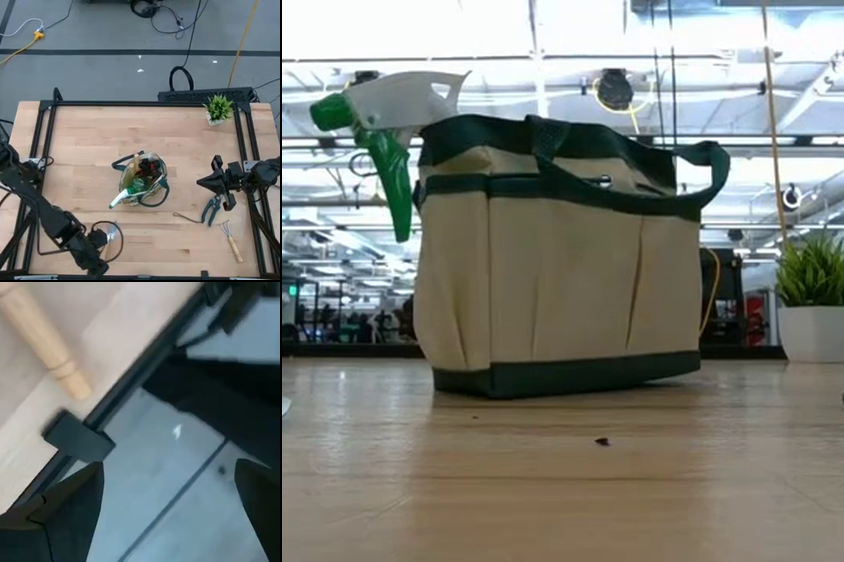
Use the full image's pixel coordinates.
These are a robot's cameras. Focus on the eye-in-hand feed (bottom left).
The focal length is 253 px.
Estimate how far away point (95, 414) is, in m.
0.185
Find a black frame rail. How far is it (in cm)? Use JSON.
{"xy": [120, 399], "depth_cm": 19.3}
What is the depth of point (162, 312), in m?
0.181
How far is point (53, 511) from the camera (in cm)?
6.4
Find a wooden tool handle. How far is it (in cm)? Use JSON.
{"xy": [38, 339], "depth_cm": 13.4}
